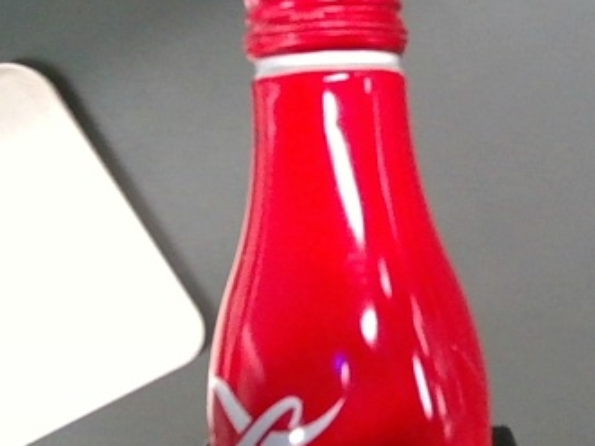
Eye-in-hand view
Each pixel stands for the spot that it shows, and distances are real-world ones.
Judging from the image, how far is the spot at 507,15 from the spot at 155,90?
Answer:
about 10.4 in
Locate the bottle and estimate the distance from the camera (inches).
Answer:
347,382, 4.2 in
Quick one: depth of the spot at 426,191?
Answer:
about 20.6 in
